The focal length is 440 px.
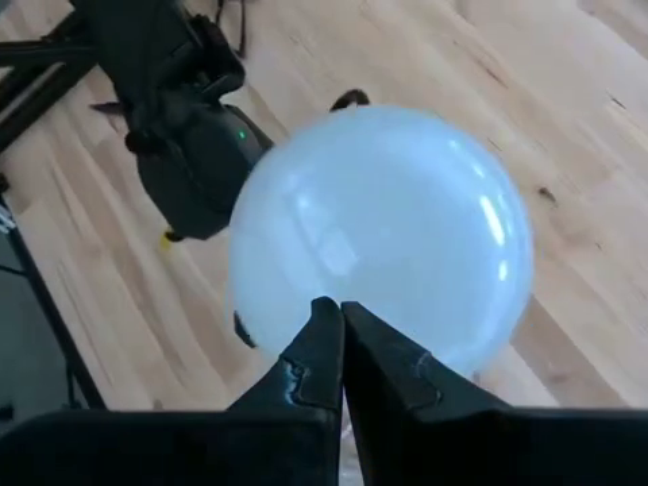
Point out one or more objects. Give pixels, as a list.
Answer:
- white lightbulb [381, 235]

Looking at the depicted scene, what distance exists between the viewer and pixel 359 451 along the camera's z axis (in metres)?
0.086

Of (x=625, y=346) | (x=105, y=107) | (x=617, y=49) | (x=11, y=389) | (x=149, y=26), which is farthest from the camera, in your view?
(x=11, y=389)

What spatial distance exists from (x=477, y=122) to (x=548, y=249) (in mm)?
142

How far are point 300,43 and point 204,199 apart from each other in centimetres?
34.1

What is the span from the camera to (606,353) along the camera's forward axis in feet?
1.290

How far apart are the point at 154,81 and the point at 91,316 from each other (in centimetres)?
35.1

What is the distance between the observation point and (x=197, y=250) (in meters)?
0.492

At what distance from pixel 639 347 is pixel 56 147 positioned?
2.242ft

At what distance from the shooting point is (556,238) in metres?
0.415

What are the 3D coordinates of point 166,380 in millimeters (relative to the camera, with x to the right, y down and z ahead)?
(-176, 153, 478)

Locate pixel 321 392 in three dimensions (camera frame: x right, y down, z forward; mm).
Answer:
(0, 21, 63)

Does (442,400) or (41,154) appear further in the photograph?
(41,154)

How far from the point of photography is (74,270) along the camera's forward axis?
0.525 m

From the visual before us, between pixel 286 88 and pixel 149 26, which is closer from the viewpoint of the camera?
pixel 149 26

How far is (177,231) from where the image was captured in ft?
0.779

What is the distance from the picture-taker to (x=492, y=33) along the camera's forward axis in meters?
0.455

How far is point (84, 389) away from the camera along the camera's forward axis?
0.496 m
